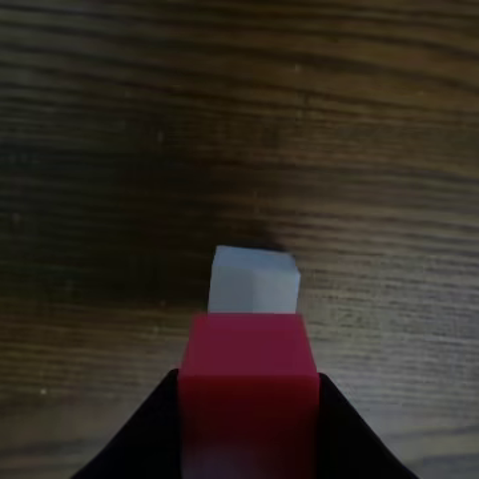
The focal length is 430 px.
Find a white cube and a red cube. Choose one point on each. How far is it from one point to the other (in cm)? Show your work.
White cube: pixel (253, 281), depth: about 12.9 cm
Red cube: pixel (249, 379), depth: about 7.9 cm
Offset across the image: about 1.3 cm
Depth offset = 12.9 - 7.9 = 5.0 cm
Distance = sqrt(offset across the image^2 + depth offset^2) = sqrt(1.3^2 + 5.0^2) = 5.2 cm
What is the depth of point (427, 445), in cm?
16.7
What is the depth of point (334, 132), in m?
0.14
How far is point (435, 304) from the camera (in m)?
0.16
